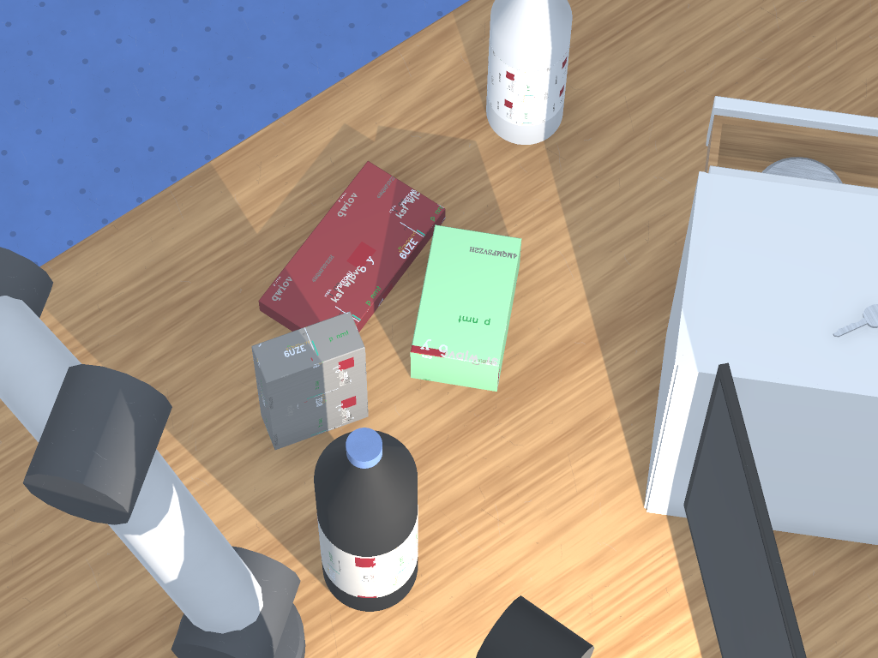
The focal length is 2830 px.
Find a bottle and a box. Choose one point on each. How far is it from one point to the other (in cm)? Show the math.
Bottle: pixel (367, 519), depth ≈ 237.0 cm
Box: pixel (311, 379), depth ≈ 253.1 cm
Offset in the image plane ≈ 12.6 cm
Depth offset = 253.1 - 237.0 = 16.1 cm
Distance = √(offset in the image plane² + depth offset²) = √(12.6² + 16.1²) = 20.4 cm
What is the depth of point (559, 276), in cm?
272.4
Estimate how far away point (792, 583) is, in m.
2.60
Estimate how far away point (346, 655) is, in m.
2.57
